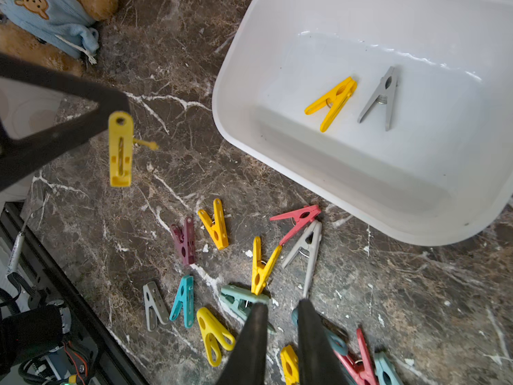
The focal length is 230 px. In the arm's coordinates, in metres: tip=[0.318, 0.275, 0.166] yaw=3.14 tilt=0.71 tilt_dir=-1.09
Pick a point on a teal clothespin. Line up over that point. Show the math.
Teal clothespin: at (184, 292)
Spot straight below the gripper: (282, 314)
Gap right in the picture ≈ -0.184 m
Gap up in the picture ≈ -0.045 m (measured parallel to the ground, though from here the point appears above the landing spot)
Picture right, in the arm's axes = (cos(yaw), sin(yaw)) = (cos(3.14), sin(3.14)) = (-1.000, 0.002)
Picture up, in the arm's axes = (-sin(yaw), cos(yaw)) = (-0.002, -1.000)
Move = gap right * picture right + gap up * picture up = -0.184 * (-1.000, 0.002) + (-0.045) * (-0.002, -1.000) = (0.184, 0.045) m
Target = tip + move = (0.318, 0.275) + (0.184, 0.045) = (0.502, 0.320) m
Distance to move = sqrt(0.184^2 + 0.045^2) = 0.189 m
Lined up before the move (within 0.02 m)? 0.189 >= 0.02, so no
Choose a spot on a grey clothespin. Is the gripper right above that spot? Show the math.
Grey clothespin: at (384, 94)
Spot straight below the gripper: (282, 314)
Gap right in the picture ≈ 0.051 m
Gap up in the picture ≈ 0.146 m
Picture right, in the arm's axes = (cos(yaw), sin(yaw)) = (cos(3.14), sin(3.14)) = (-1.000, 0.002)
Picture up, in the arm's axes = (-sin(yaw), cos(yaw)) = (-0.002, -1.000)
Move = gap right * picture right + gap up * picture up = 0.051 * (-1.000, 0.002) + 0.146 * (-0.002, -1.000) = (-0.051, -0.146) m
Target = tip + move = (0.318, 0.275) + (-0.051, -0.146) = (0.267, 0.129) m
Distance to move = sqrt((-0.051)^2 + (-0.146)^2) = 0.155 m
Lined up (within 0.02 m)? 0.155 >= 0.02, so no
